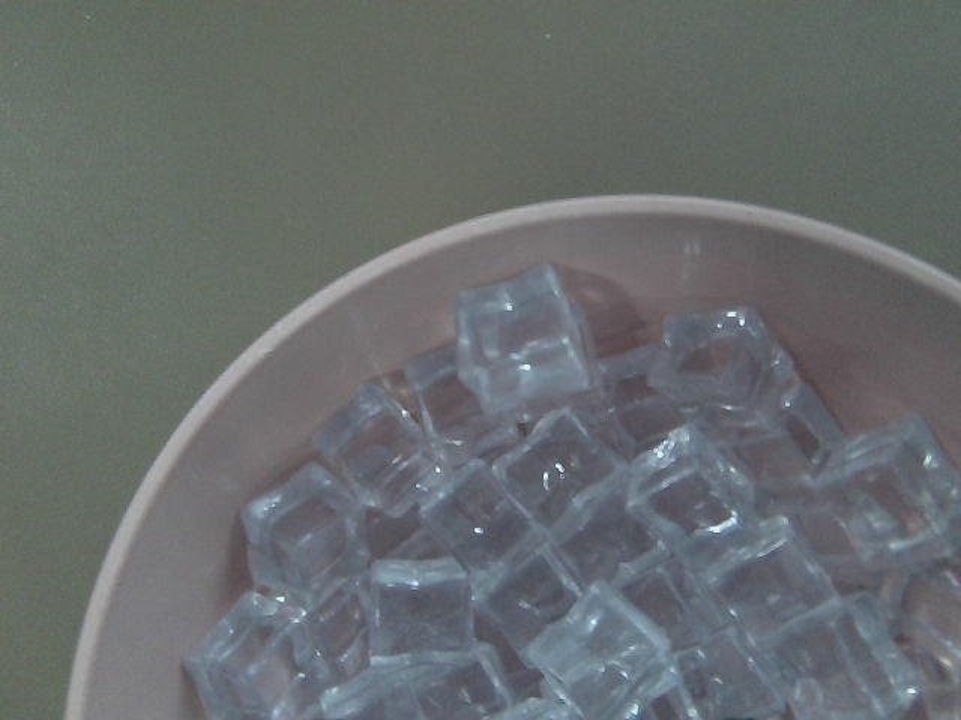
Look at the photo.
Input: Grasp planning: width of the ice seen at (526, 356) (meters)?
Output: Probably around 0.029 m.
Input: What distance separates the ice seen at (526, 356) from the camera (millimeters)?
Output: Somewhere near 146 mm.
